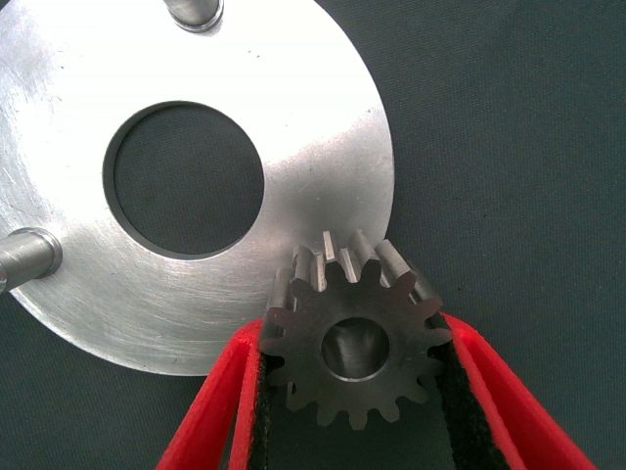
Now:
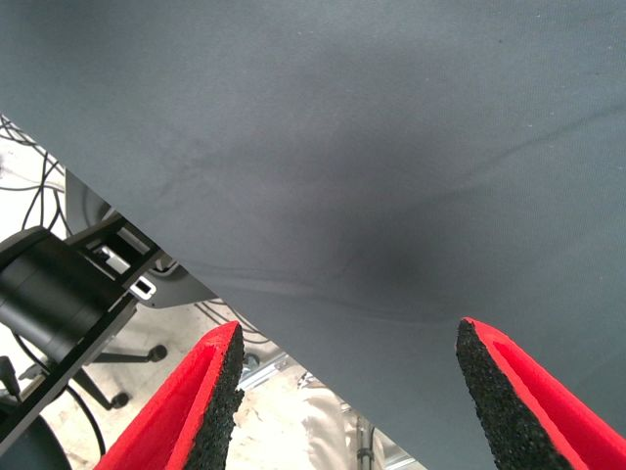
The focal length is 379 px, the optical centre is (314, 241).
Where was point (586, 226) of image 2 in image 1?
out of view
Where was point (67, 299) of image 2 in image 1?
out of view
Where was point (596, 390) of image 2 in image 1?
out of view
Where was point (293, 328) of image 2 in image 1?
out of view
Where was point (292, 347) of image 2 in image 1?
out of view
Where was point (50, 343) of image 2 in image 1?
out of view
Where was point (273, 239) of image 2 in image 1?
out of view
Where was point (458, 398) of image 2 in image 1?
out of view
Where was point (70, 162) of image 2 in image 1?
out of view
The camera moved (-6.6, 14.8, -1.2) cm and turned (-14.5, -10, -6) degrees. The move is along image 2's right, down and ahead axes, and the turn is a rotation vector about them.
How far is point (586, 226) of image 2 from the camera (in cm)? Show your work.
In image 1: out of view, so can't triangulate
Depth ≈ 21.9 cm
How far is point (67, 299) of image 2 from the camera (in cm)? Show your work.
In image 1: out of view, so can't triangulate
Depth ≈ 46.6 cm
